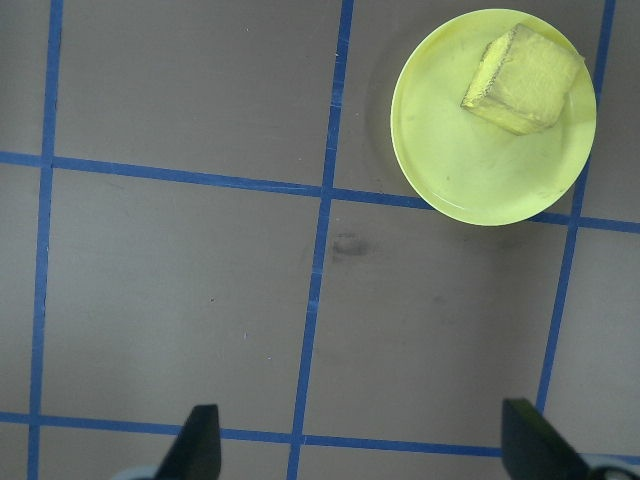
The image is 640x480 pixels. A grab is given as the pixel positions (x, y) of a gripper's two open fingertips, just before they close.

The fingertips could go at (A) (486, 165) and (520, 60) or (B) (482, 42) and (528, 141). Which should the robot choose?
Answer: B

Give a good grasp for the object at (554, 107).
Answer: [[477, 52], [543, 134]]

